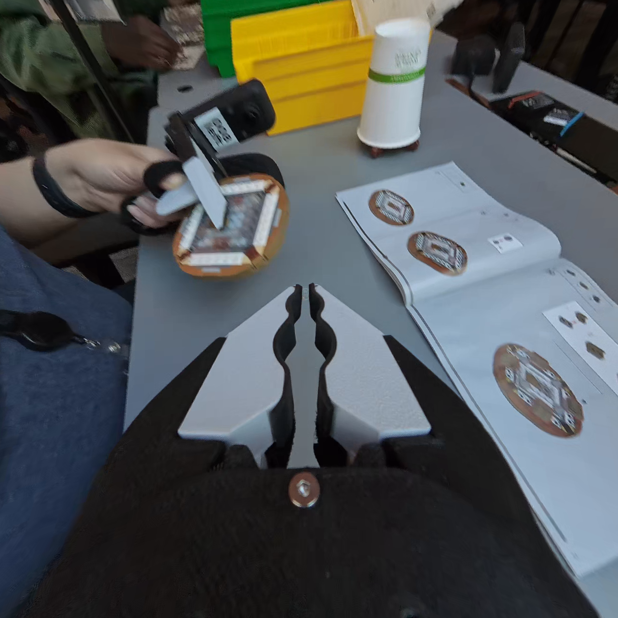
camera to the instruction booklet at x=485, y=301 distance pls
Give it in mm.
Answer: 250 mm.
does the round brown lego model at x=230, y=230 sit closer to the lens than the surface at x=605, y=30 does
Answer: Yes.
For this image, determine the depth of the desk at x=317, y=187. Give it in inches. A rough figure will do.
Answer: 14 in.
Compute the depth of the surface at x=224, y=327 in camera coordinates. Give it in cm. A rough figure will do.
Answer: 26 cm.
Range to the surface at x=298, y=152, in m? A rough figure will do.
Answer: 0.41 m.
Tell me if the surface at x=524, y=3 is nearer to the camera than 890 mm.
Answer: No.
